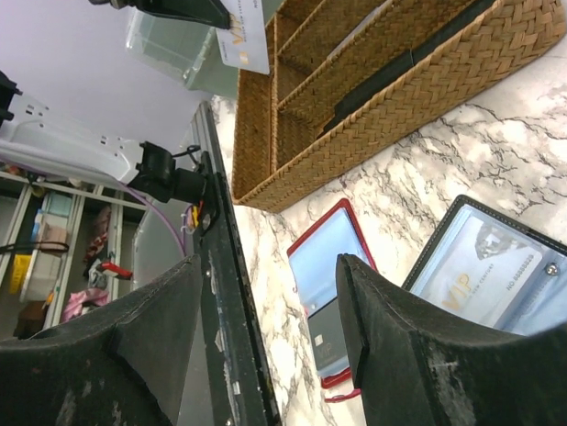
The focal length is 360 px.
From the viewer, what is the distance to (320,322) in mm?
348

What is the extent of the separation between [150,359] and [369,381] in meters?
0.06

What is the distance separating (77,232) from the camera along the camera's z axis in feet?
8.41

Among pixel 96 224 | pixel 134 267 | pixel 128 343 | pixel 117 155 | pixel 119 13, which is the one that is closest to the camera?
pixel 128 343

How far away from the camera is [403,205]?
313 millimetres

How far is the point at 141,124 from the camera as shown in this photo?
35.74 inches

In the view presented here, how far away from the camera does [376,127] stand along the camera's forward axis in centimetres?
30.6

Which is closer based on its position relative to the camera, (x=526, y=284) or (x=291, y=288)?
(x=526, y=284)

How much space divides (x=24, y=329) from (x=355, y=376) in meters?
2.62

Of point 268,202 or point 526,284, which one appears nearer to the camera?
point 526,284

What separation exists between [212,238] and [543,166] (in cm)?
51.9

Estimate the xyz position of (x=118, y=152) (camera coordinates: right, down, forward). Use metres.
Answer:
(-0.273, -0.100, 0.595)

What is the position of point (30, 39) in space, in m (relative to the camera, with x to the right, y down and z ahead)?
(-0.510, -0.351, 0.722)

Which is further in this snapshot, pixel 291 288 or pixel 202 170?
pixel 202 170

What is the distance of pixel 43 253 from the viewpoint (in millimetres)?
2249

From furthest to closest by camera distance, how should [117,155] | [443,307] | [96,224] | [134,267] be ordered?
[96,224]
[134,267]
[117,155]
[443,307]

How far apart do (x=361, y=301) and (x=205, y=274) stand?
55.9cm

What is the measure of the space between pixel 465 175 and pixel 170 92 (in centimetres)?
77.2

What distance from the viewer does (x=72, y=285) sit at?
7.925 feet

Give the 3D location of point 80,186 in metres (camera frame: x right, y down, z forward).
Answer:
(-1.517, -0.195, 2.671)

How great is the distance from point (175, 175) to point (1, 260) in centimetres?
212.3

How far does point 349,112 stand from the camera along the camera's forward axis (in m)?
0.38

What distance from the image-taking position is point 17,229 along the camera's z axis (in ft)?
7.67
